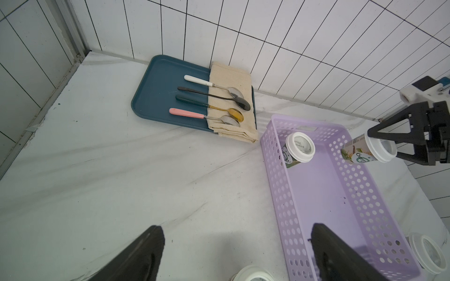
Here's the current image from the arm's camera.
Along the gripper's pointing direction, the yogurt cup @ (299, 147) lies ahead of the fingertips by 26.5 centimeters.
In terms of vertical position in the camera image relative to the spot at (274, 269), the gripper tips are further up.
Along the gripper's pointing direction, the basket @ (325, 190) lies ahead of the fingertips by 26.1 centimeters.
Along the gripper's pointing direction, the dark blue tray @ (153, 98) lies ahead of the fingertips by 33.1 centimeters.
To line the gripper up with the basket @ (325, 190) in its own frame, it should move 25.5 centimeters to the right and 21.7 centimeters down.
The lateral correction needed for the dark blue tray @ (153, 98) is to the left.
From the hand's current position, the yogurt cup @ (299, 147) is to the right.
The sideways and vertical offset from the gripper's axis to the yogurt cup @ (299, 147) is 16.0 centimeters to the right and 9.4 centimeters down.
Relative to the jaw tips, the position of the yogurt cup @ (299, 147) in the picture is higher.
